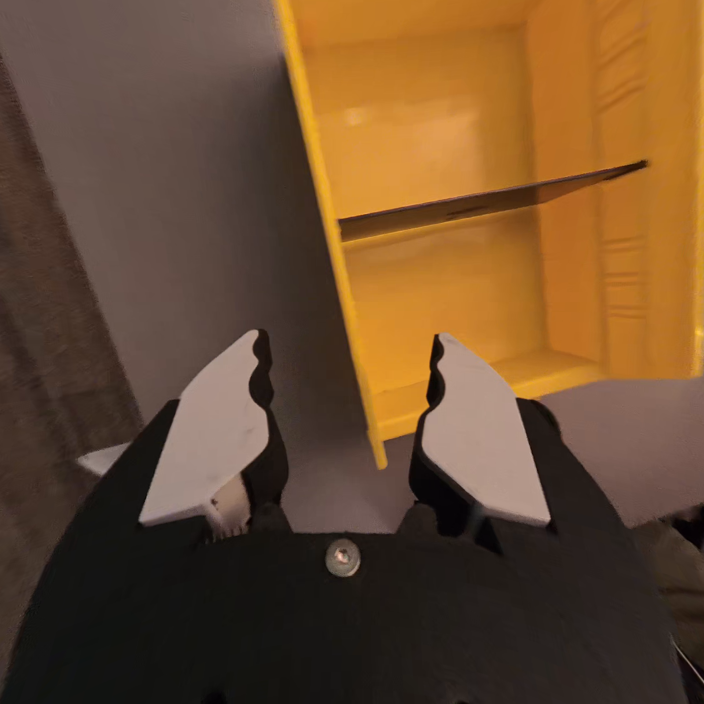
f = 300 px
How far away does the dark divider at (x=495, y=198) sit from the point where this was shot? A rough figure will do. Spell it out.
Nineteen centimetres
Estimate the camera's range to the open yellow case at (x=438, y=133). A rough figure will do. Spell it out.
Twenty-three centimetres
Which is at a greater distance from the camera, the point at (x=52, y=121) or the point at (x=509, y=143)?
The point at (x=509, y=143)
From the open yellow case at (x=438, y=133), how far is the point at (x=184, y=188)? A rough figure will do. Spell it out.
Twenty centimetres
